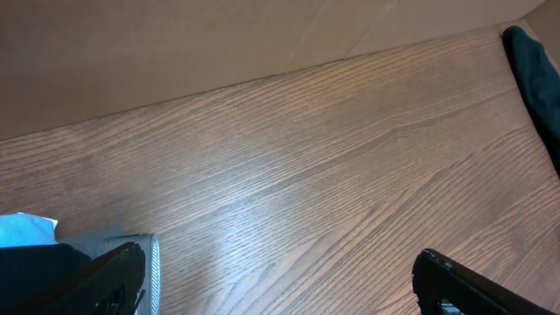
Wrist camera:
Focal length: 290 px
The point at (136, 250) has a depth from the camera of 3.6 in.
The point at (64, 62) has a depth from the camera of 9.5 in.
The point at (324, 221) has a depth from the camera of 15.9 in.
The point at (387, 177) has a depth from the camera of 18.4 in.
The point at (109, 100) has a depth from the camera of 12.8 in.
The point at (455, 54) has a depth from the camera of 25.3 in.
